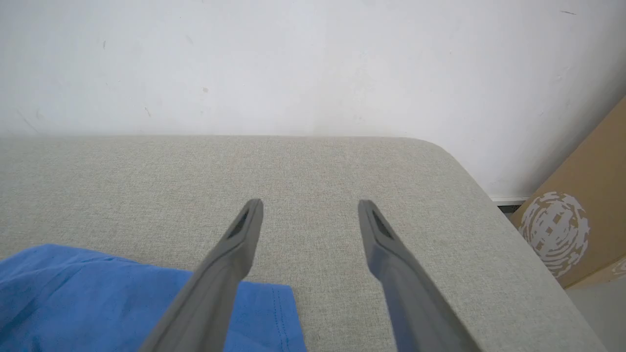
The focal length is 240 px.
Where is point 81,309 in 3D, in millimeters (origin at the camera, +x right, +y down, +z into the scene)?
(-162, 82, 159)

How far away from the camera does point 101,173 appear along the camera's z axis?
1.022 ft

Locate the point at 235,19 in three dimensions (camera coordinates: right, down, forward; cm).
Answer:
(-12.5, -28.4, 38.4)

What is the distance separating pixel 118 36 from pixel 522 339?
66.8 centimetres

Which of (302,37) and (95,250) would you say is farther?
(302,37)

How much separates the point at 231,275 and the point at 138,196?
0.277m

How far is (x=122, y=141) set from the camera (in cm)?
39.5

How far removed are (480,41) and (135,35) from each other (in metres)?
0.609

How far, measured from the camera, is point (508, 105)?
20.58 inches

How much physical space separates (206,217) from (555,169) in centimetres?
93.1

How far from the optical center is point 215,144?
399mm

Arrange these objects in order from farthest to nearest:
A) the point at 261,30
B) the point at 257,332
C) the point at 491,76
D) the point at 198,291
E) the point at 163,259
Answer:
the point at 491,76, the point at 261,30, the point at 163,259, the point at 257,332, the point at 198,291

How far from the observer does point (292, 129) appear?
530mm

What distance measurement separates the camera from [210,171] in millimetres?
331

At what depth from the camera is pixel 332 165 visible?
365 mm

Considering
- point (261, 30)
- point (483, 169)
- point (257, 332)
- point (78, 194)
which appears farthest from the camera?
point (483, 169)

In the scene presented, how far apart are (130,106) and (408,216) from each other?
0.550 m

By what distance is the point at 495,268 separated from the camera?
0.255 meters

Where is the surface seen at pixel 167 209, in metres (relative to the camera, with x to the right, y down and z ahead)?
(-0.167, 0.018, 0.272)

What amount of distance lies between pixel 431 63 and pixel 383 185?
0.291 meters

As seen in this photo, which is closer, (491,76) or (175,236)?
(175,236)

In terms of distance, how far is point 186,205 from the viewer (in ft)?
0.915
